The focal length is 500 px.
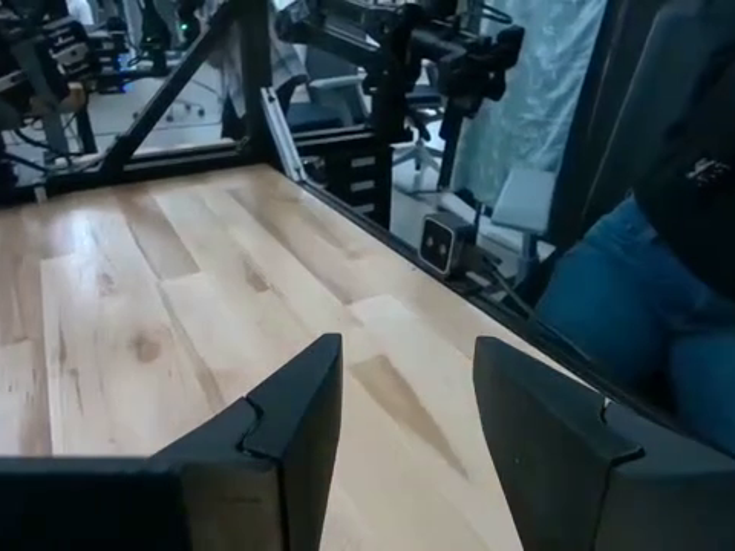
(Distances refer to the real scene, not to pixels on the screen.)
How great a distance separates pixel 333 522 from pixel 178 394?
142 millimetres

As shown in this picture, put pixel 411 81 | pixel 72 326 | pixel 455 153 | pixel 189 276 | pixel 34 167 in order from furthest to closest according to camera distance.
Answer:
pixel 455 153 > pixel 411 81 > pixel 34 167 > pixel 189 276 > pixel 72 326

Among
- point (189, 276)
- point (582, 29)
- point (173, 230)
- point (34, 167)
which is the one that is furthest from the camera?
point (582, 29)

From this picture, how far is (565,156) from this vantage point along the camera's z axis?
2532mm

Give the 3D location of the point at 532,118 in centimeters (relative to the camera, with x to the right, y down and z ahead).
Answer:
(88.9, -84.9, 268.1)

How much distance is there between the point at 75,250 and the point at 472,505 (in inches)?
18.61

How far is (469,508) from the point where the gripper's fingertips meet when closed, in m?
0.185

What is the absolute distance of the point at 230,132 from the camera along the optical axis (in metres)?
0.835

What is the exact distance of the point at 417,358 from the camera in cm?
36.6

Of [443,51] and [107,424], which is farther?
[443,51]

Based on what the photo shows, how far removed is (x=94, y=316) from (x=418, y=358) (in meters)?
0.269

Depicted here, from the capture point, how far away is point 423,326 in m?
0.403

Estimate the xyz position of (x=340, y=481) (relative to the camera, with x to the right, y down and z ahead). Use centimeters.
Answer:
(-1.5, 11.3, 27.0)

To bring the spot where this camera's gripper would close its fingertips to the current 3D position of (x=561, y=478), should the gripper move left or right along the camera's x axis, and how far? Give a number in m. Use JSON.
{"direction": "right", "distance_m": 0.017}

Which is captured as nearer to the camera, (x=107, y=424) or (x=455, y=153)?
(x=107, y=424)

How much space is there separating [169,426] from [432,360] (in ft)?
0.602

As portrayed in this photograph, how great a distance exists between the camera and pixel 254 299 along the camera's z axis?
43.5 cm

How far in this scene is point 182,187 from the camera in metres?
0.705

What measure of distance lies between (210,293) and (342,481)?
235mm

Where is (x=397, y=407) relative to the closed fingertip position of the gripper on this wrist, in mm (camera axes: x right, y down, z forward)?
(9, 66, 211)

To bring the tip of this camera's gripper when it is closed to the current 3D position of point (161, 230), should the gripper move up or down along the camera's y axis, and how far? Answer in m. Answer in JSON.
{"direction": "up", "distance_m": 0.072}

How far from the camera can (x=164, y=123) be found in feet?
2.520

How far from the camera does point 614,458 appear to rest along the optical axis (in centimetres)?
5.8

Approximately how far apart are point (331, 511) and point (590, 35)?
102.66 inches

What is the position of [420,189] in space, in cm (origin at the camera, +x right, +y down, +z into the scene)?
(39.4, -64.7, 372.3)

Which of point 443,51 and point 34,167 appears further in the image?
point 443,51

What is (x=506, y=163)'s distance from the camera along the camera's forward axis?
2883 millimetres
